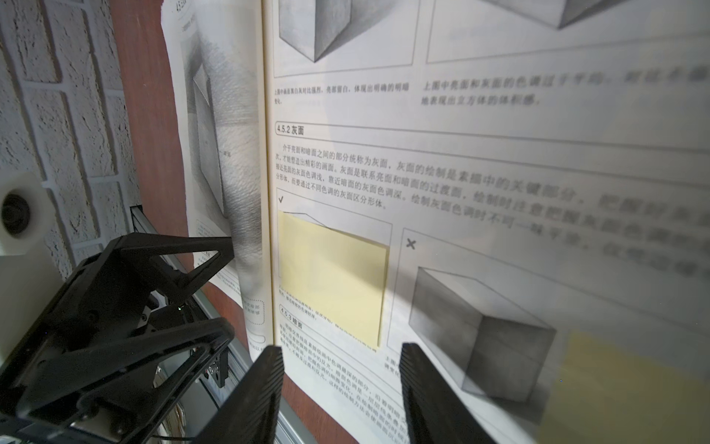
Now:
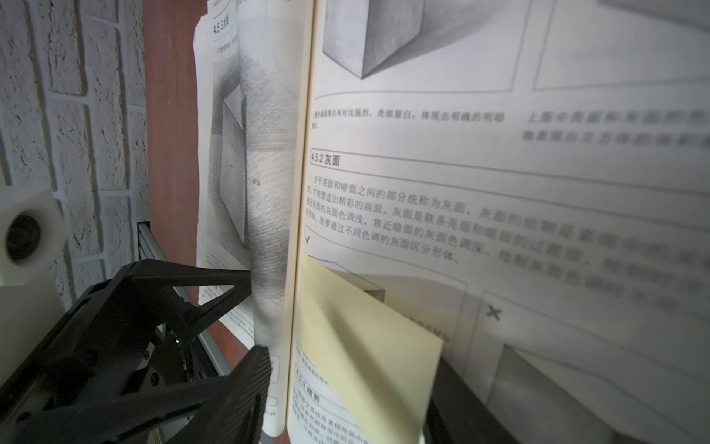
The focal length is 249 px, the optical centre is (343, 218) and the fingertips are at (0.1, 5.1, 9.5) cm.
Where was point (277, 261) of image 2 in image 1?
[252, 221]
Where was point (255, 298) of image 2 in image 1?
[237, 255]
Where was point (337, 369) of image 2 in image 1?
[315, 297]
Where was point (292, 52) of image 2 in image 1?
[246, 36]
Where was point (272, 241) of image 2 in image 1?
[246, 204]
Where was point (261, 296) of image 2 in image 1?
[241, 253]
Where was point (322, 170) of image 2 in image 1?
[289, 139]
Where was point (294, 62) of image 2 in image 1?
[248, 45]
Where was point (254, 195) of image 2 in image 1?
[226, 165]
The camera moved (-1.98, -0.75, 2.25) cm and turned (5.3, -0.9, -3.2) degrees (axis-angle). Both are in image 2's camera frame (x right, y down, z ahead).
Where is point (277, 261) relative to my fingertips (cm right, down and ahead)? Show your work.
Match in image 1: (252, 221)
Lens distortion: small
Corrected for the turn = (252, 221) rotated by (-5.3, 0.9, 3.2) degrees = (255, 239)
Parallax in x = 255 - 277 = -22 px
Pixels from centre = 255 - 343 = -88 px
Depth = (focal length * move right - pixels from centre * move ahead) / parallax = (249 * (-1.98) - (-88) * 2.25) / (-22) = (-493.02 - (-198)) / (-22) = -295.02 / (-22) = 13.4 cm
Right of the camera = (x - centre x) * depth / focal length = (277 - 343) * 13.4 / 249 = -3.6 cm
Down from the camera = (y - centre y) * depth / focal length = (261 - 218) * 13.4 / 249 = 2.3 cm
From the fingertips = (right, down, depth) - fingertips = (-3.6, 2.3, 13.4) - (0.1, 5.1, 9.5) = (-3.7, -2.8, 3.9) cm
If I closed now, would that point be between the fingertips? no
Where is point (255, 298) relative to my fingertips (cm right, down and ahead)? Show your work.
Match in image 1: (237, 255)
Lens distortion: small, but non-square pixels can throw off triangulation
Estimated depth: about 15.0 cm
Right of the camera: about -5.3 cm
Down from the camera: about 4.5 cm
From the fingertips = (right, down, depth) - fingertips = (-5.3, 4.5, 15.0) - (0.1, 5.1, 9.5) = (-5.4, -0.6, 5.5) cm
If I closed now, would that point be between the fingertips? no
